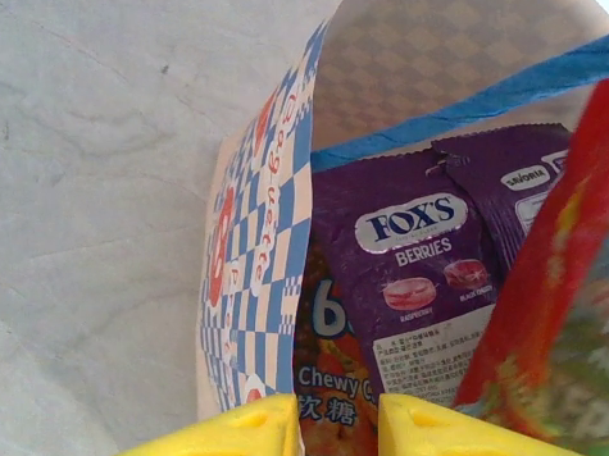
Q: lateral offset of the purple packet @ (398, 229) from the end effector's fingertips.
[A] left 2.2 cm
[B] right 2.2 cm
Answer:
[B] right 2.2 cm
How far off is the purple packet @ (398, 229) from whoever took this picture?
[A] 10.0 cm
[B] 18.0 cm
[C] 32.3 cm
Answer:
[B] 18.0 cm
